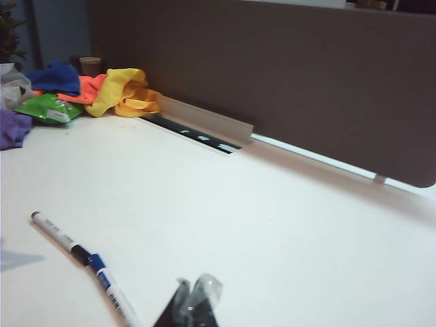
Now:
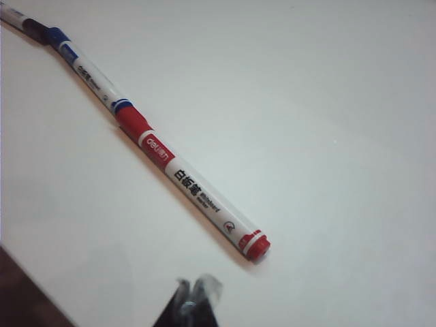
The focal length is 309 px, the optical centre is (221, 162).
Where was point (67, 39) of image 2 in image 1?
[103, 265]
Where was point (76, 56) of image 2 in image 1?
[109, 285]
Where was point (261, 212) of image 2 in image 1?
out of view
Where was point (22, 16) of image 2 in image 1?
[72, 242]
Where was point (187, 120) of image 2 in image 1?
out of view
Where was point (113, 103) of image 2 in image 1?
out of view
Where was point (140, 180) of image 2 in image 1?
out of view
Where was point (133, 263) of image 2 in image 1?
out of view
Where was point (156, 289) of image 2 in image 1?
out of view
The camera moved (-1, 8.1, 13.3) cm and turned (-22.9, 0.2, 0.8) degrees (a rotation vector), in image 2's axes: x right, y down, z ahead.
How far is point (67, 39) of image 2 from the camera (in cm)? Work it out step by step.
Same point in image 1: (103, 265)
Lens distortion: small
With the camera's turn undone = (103, 265) rotated by (22.9, -0.2, -0.8) degrees = (108, 139)
Disparity in y = 139 − 39 = 100 px
Pixels from centre = 139 − 162 = -23 px
Depth = (focal length × move down − pixels from centre × move ahead) ÷ disparity = (309 × 8.1 − (-23) × 13.3) ÷ 100 = (2502.9 − (-305.9)) ÷ 100 = 2808.8 ÷ 100 = 28.1 cm
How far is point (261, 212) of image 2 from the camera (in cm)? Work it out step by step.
Same point in image 1: out of view, so can't triangulate
Depth by eye ≈ 19.6 cm
